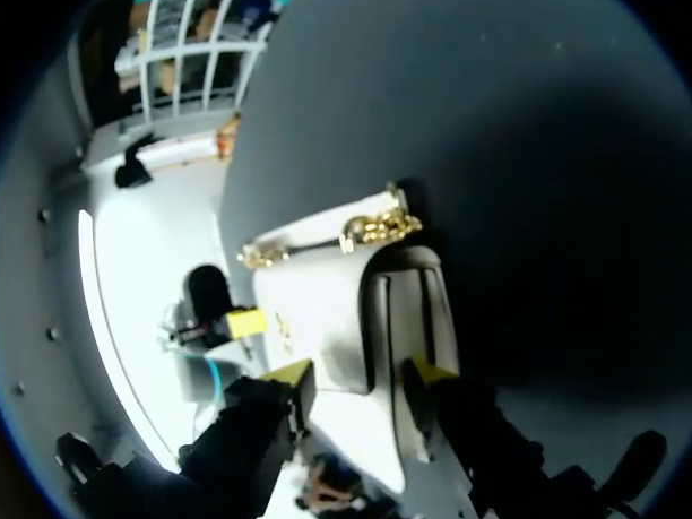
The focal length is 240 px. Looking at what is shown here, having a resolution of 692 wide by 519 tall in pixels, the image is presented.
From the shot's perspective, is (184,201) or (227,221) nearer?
(227,221)

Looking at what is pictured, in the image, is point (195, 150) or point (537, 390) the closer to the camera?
point (537, 390)

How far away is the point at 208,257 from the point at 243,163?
94.08 inches

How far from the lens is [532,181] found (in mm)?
62

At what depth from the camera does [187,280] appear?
28.9cm

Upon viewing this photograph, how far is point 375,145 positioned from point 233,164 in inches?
16.54

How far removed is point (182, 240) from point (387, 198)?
2798 mm

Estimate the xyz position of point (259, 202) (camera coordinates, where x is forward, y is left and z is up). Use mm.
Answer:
(315, 121, 79)

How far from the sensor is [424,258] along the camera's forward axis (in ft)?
0.31

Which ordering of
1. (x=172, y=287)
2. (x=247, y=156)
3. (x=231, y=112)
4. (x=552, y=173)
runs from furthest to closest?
(x=231, y=112) → (x=172, y=287) → (x=247, y=156) → (x=552, y=173)

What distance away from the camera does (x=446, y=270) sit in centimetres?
10.3

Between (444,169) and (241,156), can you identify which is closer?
(444,169)

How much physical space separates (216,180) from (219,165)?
9.32 inches

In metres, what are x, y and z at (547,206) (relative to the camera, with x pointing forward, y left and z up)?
(0.059, -0.068, 0.019)

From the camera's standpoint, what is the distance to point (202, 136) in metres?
2.57

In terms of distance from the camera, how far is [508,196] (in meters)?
0.07

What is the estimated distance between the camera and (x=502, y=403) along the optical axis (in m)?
0.09

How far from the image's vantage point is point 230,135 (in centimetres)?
273.6

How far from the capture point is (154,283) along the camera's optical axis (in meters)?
1.94

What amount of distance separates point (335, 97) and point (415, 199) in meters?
0.10

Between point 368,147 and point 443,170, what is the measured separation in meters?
0.05

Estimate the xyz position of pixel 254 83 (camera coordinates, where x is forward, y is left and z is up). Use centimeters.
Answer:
(26.2, 13.5, 25.5)

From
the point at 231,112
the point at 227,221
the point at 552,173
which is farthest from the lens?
the point at 231,112
